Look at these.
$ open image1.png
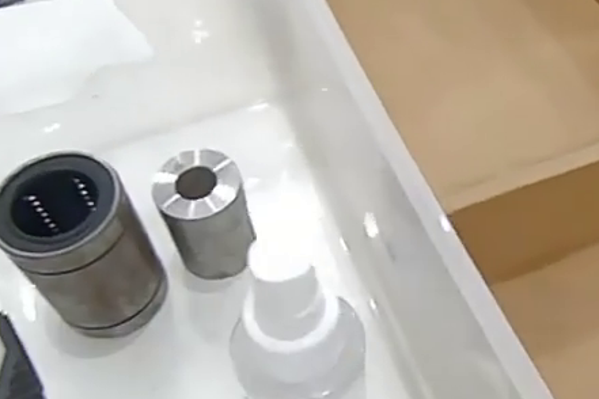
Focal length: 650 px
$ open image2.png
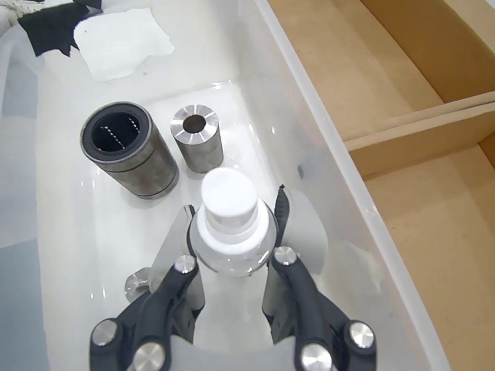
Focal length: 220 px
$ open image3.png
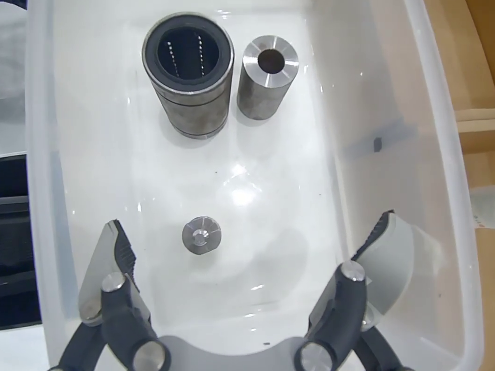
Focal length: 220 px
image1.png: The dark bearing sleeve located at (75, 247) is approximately 5cm in width.
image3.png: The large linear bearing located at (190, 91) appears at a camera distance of 12cm.
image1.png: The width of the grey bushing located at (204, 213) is 3cm.
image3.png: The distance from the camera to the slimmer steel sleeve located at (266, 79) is 15cm.
